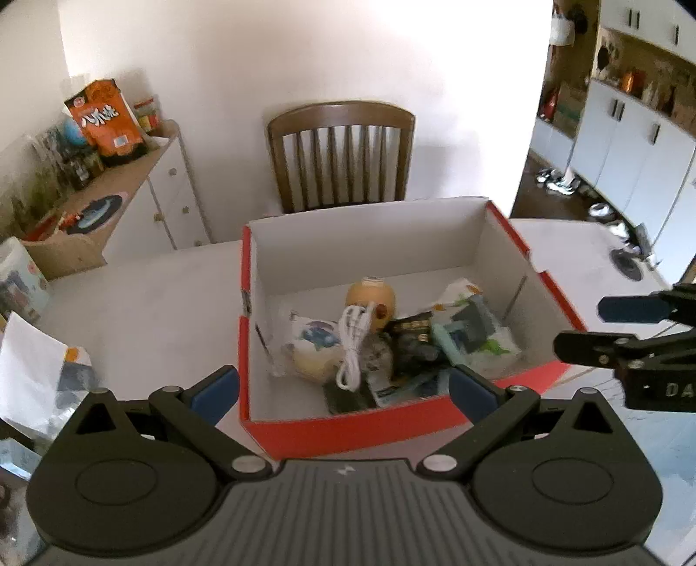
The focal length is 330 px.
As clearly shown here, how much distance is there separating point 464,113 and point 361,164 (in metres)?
0.419

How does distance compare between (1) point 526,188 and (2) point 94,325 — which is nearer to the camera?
(2) point 94,325

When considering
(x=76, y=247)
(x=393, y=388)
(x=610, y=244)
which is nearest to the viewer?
(x=393, y=388)

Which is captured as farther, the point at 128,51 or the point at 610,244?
the point at 128,51

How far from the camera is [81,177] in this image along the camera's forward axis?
1.974 feet

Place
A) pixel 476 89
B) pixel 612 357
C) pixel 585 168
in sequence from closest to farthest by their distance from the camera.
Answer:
pixel 612 357, pixel 476 89, pixel 585 168

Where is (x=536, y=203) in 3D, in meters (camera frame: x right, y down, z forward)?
(1.359, -0.613, 1.970)

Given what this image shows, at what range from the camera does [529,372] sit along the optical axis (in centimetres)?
19.7

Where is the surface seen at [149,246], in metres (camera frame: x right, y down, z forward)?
(-0.447, -0.100, 0.646)

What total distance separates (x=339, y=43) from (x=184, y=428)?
1.012 meters

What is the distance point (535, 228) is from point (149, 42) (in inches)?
43.03

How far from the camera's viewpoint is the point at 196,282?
411 mm

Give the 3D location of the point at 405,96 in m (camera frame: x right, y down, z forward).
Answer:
(0.193, -0.621, 0.903)

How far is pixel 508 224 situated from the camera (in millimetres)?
315

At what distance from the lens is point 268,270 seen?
0.360m

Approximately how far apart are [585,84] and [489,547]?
282.7cm

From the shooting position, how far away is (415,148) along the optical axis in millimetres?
1047

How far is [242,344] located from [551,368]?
0.232 metres

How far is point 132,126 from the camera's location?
0.625m

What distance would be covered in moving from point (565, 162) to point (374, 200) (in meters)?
2.044

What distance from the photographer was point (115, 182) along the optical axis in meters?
0.615

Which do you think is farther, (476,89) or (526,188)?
(526,188)

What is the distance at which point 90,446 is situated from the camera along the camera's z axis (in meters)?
0.051
